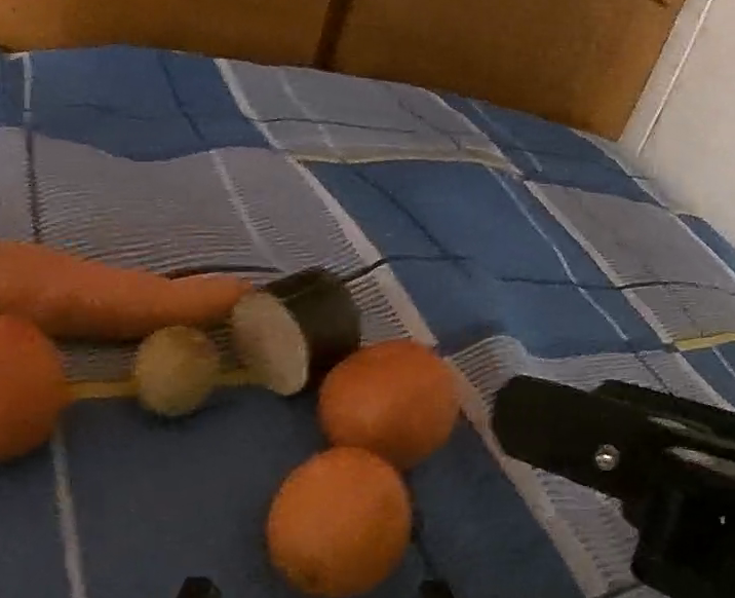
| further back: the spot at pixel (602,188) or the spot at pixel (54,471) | The spot at pixel (602,188). |
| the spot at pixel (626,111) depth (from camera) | 672 mm. |
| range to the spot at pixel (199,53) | 442 mm. |
